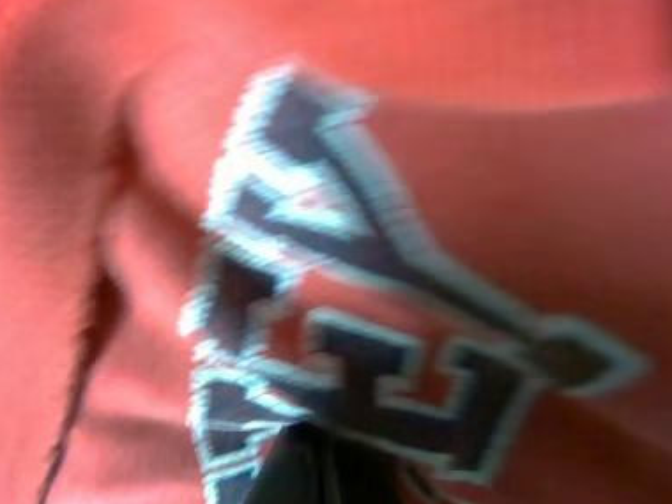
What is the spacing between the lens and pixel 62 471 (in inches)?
5.16

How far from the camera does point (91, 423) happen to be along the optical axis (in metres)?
0.127

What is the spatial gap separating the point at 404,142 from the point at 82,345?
0.266ft

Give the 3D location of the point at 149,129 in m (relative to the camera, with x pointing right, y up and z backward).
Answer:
(-0.035, 0.023, -0.106)

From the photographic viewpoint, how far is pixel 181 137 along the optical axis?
0.343 ft

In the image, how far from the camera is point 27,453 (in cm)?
13.1

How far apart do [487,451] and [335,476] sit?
4.6 centimetres

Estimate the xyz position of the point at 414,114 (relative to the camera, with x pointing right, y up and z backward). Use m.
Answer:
(0.013, 0.023, -0.096)

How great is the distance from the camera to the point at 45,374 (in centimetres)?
12.5

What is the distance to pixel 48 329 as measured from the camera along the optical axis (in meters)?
0.122

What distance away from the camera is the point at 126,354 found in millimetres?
121

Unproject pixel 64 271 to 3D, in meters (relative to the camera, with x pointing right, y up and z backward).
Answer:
(-0.057, -0.004, -0.118)

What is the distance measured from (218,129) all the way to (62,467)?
0.088 metres

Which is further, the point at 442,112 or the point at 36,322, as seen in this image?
the point at 36,322

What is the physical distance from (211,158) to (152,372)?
1.86 inches

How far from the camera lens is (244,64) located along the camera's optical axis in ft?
0.328

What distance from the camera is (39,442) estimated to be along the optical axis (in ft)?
0.426

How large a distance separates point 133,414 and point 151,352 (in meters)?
0.016

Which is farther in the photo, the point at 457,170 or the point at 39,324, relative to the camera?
the point at 39,324

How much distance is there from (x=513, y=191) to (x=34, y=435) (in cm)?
11.7
